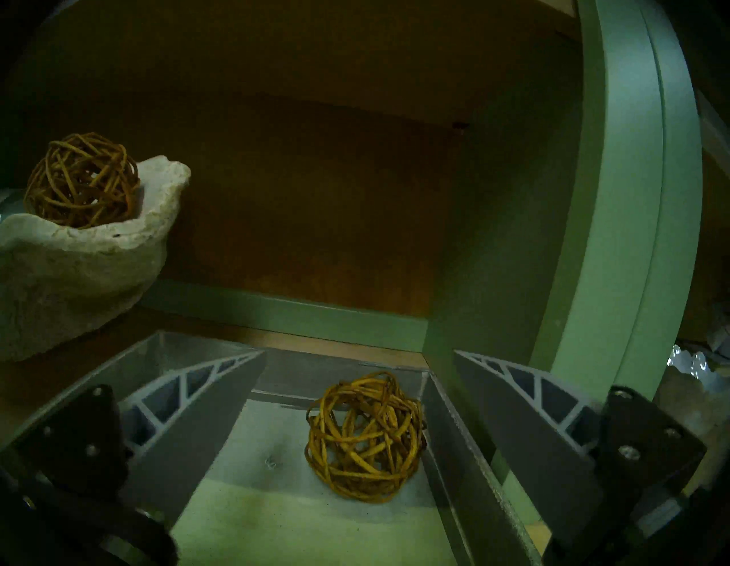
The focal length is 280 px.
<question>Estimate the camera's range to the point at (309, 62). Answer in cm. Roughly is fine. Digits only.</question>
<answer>26</answer>
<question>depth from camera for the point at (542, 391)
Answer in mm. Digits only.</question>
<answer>73</answer>
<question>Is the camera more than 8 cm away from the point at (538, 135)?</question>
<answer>yes</answer>
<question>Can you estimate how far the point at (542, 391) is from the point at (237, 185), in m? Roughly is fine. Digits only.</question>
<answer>0.43</answer>
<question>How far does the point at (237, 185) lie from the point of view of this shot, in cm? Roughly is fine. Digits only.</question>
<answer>39</answer>
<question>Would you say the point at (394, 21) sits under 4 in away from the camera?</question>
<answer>no</answer>
